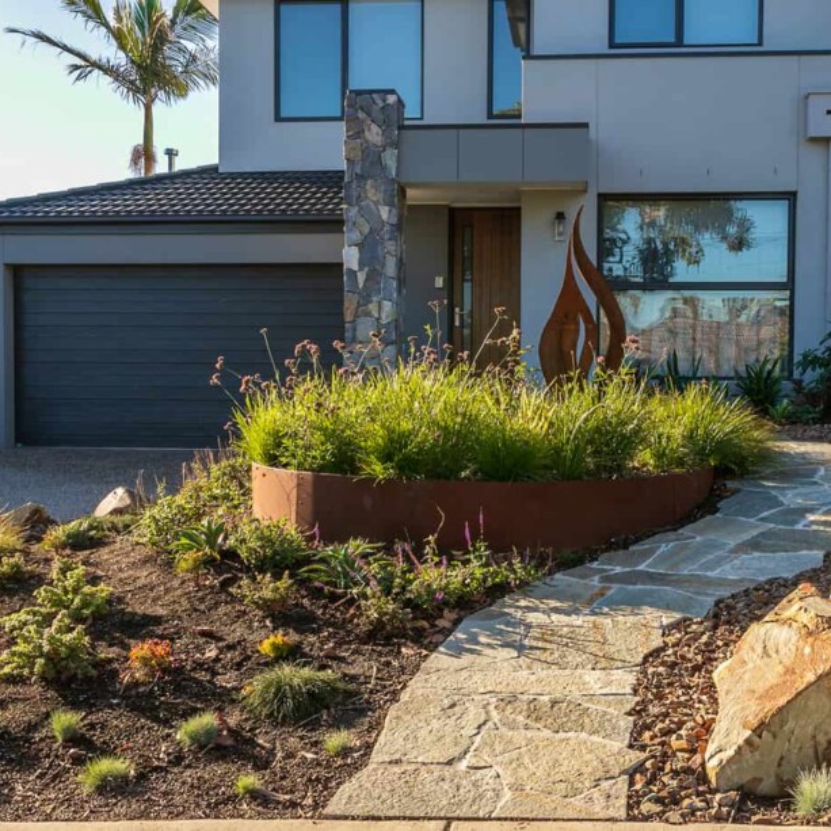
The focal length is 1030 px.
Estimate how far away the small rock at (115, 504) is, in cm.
753.9
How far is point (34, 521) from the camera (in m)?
7.344
